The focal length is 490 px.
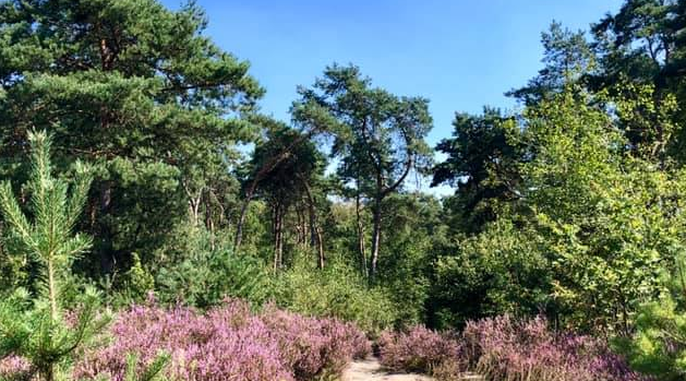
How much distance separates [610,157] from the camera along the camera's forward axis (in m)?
8.88

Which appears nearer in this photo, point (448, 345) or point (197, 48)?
point (448, 345)

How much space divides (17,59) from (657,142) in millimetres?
14818

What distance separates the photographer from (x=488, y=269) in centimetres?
1081

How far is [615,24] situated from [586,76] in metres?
3.44

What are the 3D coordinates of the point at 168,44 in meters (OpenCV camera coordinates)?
(-5.60, -4.65, 15.46)

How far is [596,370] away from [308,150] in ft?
75.8

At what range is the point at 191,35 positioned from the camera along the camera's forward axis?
53.0 feet

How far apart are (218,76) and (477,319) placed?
35.4 ft

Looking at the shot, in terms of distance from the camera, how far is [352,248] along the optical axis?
41543mm

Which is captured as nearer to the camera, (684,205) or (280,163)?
(684,205)

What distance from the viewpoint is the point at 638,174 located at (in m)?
7.71

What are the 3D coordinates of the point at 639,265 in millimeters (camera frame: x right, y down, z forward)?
(3702, 961, 6620)

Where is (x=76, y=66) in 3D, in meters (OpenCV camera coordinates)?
(-8.69, -4.05, 15.46)

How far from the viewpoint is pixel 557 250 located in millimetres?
6929

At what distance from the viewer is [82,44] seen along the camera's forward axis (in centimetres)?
1483

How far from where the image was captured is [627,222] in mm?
6671

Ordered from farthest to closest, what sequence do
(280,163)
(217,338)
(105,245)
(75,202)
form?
(280,163)
(105,245)
(217,338)
(75,202)

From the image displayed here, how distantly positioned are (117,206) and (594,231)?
14.4 m

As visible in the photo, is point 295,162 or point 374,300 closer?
point 374,300

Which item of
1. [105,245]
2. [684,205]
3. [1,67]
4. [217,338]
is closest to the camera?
[217,338]

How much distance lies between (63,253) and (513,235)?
10171 mm

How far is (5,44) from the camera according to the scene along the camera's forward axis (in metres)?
13.1
